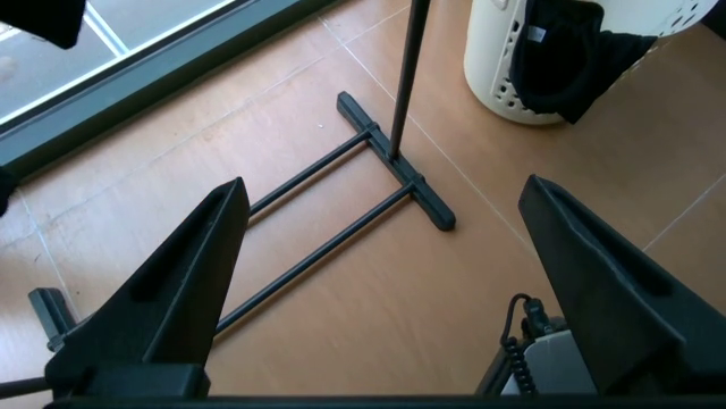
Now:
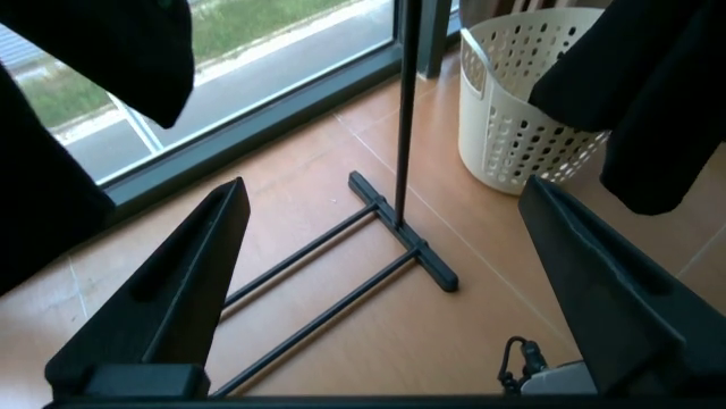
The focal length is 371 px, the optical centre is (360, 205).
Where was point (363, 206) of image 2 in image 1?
[354, 133]
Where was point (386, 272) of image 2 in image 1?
[378, 209]
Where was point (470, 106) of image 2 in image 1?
[485, 16]
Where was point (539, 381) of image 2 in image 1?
[543, 346]
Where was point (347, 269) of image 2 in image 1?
[336, 205]
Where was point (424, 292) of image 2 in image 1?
[419, 231]
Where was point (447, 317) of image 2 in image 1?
[442, 257]
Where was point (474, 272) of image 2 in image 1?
[473, 209]
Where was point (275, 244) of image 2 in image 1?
[255, 177]
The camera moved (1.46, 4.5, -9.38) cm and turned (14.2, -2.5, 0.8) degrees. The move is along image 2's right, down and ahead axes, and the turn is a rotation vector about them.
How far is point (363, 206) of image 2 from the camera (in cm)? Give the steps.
Same point in image 1: (354, 133)
Lens distortion: small
Corrected for the turn = (354, 133) rotated by (-14.2, 2.5, -0.8) degrees = (370, 226)
Disparity in y = 226 − 206 = 20 px
Pixels from centre = 226 − 205 = 21 px
Depth = (focal length × move down − pixels from centre × move ahead) ÷ disparity = (371 × 4.5 − 21 × (-9.38)) ÷ 20 = (1669.5 − (-196.98)) ÷ 20 = 1866.48 ÷ 20 = 93.3 cm
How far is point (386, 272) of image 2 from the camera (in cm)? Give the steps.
Same point in image 1: (378, 209)
Lens distortion: small
Corrected for the turn = (378, 209) rotated by (-14.2, 2.5, -0.8) degrees = (396, 303)
Disparity in y = 303 − 272 = 31 px
Pixels from centre = 303 − 205 = 98 px
Depth = (focal length × move down − pixels from centre × move ahead) ÷ disparity = (371 × 4.5 − 98 × (-9.38)) ÷ 31 = (1669.5 − (-919.24)) ÷ 31 = 2588.74 ÷ 31 = 83.5 cm
